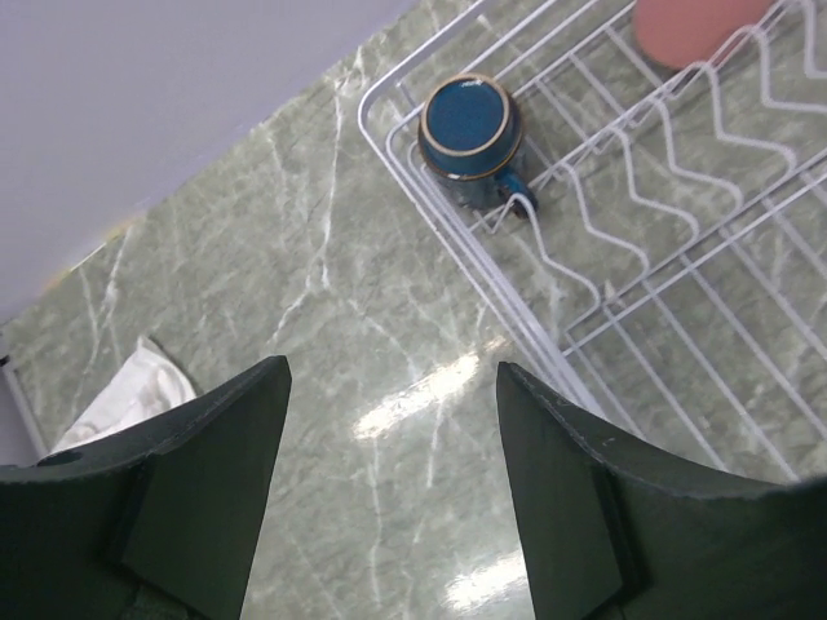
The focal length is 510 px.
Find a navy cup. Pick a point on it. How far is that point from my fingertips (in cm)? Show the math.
Where the fingertips would meet: at (391, 373), depth ≈ 14.9 cm
Navy cup: at (469, 136), depth ≈ 28.6 cm
Forward = object depth - fingertip depth = 28.6 - 14.9 = 13.7 cm
Right of the fingertips ≈ 3.9 cm
Down from the fingertips ≈ -11.8 cm
Straight-line distance = sqrt(forward^2 + right^2 + down^2) = sqrt(13.7^2 + 3.9^2 + (-11.8)^2) = 18.5 cm
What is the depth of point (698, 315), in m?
0.349
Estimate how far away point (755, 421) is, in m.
0.337
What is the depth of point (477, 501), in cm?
37.8
